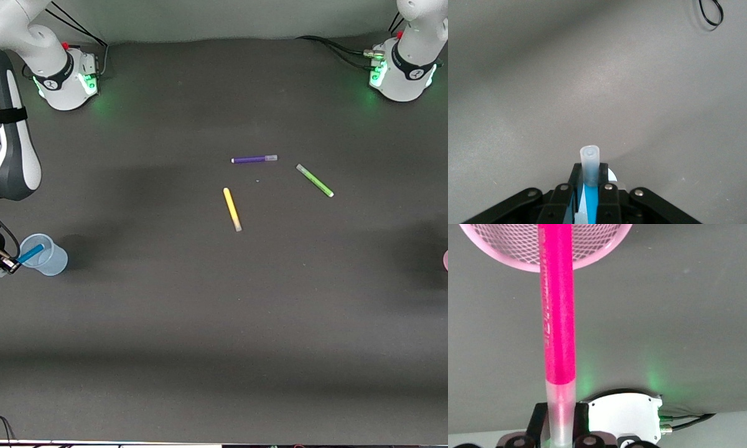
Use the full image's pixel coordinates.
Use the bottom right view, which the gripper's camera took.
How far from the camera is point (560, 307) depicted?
0.126 m

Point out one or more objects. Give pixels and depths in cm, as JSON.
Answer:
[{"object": "marker", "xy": [556, 288], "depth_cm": 12.2}]

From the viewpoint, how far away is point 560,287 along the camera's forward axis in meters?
0.122

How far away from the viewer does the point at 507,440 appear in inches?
4.81

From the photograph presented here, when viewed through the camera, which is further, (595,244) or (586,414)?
(595,244)

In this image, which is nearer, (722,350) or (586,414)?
(586,414)

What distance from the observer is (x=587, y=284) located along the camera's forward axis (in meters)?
0.333

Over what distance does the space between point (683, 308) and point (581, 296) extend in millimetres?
138

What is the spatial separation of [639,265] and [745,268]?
12.4cm

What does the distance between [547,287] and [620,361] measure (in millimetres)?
396

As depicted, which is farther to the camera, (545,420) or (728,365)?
(728,365)

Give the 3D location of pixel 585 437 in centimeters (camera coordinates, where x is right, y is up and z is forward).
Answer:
(-0.5, -4.2, 12.3)

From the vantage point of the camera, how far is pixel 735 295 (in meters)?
0.376

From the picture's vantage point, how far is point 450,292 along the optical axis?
319 millimetres

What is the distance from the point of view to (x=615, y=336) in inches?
17.12

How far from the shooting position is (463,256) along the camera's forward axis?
278mm

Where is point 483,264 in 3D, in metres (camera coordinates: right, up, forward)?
(-0.117, 0.073, 0.289)

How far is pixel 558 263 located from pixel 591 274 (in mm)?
206
